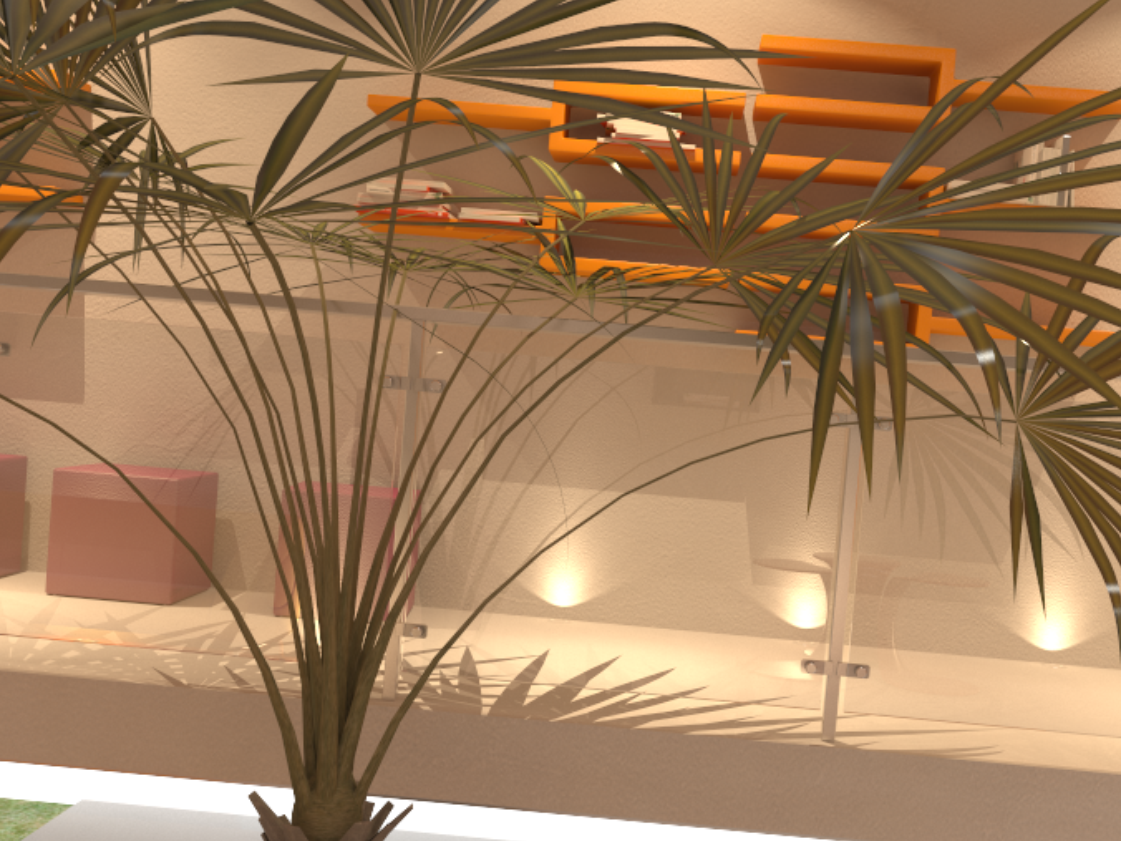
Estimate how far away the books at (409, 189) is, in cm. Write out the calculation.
Edge pixels: (365, 192), (452, 188)
True size ≈ 26.8 cm
Size in pixels = √((452 - 365)² + (192 - 188)²) = 87 px
Focal length ≈ 1470 px
Depth = focal length × true size / size in pixels = 1470 × 26.8 / 87 = 452.8 cm
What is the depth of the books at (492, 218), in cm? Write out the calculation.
Edge pixels: (459, 214), (534, 220)
True size ≈ 23.3 cm
Size in pixels = √((534 - 459)² + (220 - 214)²) = 75 px
Depth = focal length × true size / size in pixels = 1470 × 23.3 / 75 = 456.7 cm
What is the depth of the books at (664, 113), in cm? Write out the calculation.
Edge pixels: (600, 115), (681, 114)
True size ≈ 25.1 cm
Size in pixels = √((681 - 600)² + (115 - 114)²) = 81 px
Depth = focal length × true size / size in pixels = 1470 × 25.1 / 81 = 455.5 cm
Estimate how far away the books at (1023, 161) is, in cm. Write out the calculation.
Edge pixels: (1031, 145), (1026, 205)
True size ≈ 18.3 cm
Size in pixels = √((1031 - 1026)² + (205 - 145)²) = 60 px
Depth = focal length × true size / size in pixels = 1470 × 18.3 / 60 = 448.4 cm
